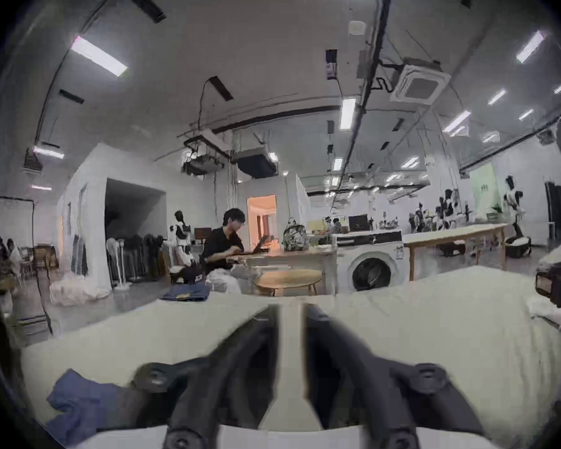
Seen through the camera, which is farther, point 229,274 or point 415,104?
point 415,104

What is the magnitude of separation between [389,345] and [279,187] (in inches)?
258.45

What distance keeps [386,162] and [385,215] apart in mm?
2809

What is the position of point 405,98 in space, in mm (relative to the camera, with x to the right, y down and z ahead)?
(2411, -2495, 2382)

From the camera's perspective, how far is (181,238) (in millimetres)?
3483

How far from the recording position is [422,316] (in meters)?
0.442

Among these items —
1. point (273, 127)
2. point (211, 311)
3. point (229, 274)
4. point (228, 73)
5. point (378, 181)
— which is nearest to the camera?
point (211, 311)

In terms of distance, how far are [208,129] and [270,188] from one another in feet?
11.420

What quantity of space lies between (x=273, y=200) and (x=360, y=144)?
17.804 feet

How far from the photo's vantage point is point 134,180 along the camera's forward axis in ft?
11.178

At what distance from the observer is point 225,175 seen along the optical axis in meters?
6.345

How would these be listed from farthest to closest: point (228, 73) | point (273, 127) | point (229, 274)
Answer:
point (273, 127), point (228, 73), point (229, 274)

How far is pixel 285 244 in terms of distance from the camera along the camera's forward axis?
178.0cm

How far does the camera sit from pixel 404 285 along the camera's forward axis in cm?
76.3

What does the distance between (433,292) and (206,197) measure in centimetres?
670.2

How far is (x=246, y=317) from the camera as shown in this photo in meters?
0.683

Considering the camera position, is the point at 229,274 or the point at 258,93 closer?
the point at 229,274

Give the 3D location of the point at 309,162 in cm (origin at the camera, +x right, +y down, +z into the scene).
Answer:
(150.3, -323.6, 899.1)

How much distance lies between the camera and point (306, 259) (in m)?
1.580

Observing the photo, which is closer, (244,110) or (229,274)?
(229,274)

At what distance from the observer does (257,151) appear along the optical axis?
5.223 meters

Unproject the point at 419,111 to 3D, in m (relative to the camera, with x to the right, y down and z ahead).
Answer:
(5.274, -4.425, 4.618)

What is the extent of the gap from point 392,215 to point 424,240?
7.622 m
